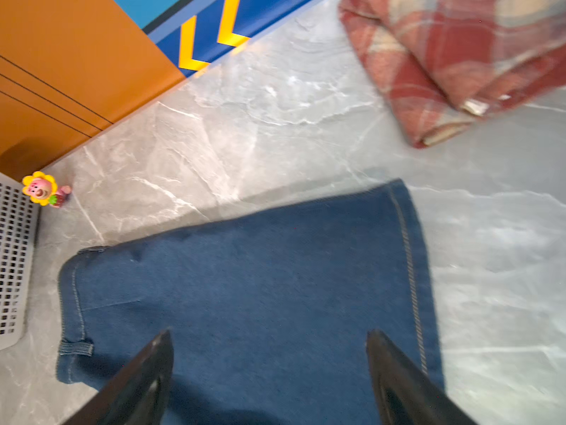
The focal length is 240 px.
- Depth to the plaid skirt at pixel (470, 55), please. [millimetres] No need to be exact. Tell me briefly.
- Estimated at 188 mm.
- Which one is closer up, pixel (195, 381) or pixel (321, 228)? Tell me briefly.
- Pixel (321, 228), I think.
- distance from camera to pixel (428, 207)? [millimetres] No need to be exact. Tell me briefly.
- Looks like 224 mm.
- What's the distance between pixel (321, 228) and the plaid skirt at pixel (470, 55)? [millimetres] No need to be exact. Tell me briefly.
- Estimated: 170 mm.
